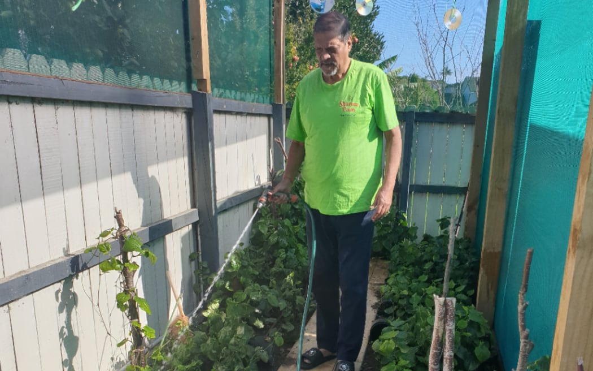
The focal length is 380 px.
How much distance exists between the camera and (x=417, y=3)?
295 inches

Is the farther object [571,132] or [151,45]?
[151,45]

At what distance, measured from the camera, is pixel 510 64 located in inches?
82.6

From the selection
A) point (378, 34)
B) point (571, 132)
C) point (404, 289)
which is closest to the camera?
point (571, 132)

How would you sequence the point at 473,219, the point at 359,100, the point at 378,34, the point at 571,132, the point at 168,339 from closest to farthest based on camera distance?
the point at 571,132
the point at 359,100
the point at 168,339
the point at 473,219
the point at 378,34

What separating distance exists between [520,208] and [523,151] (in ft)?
1.00

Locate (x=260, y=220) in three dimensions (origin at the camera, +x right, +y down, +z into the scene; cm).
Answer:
(-32, 31, 345)

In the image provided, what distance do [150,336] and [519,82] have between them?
236 cm

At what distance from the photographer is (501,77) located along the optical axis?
2125 millimetres

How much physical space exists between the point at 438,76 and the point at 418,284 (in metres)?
6.61

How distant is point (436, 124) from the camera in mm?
4129

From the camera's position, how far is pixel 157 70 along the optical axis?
2264mm

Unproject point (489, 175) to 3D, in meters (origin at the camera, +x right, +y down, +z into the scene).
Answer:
(1.12, -0.06, 2.22)

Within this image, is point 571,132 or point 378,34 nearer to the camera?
point 571,132

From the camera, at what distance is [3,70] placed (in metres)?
1.39

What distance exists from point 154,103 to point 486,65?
2662 millimetres

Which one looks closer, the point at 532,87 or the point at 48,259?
the point at 48,259

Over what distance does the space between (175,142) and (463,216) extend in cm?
292

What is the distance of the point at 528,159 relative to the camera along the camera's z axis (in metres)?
1.93

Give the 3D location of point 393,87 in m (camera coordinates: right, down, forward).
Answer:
(2.26, -2.28, 8.95)

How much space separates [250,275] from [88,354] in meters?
1.31

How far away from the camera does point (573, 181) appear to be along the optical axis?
4.41ft

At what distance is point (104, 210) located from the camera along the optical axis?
1.90 m
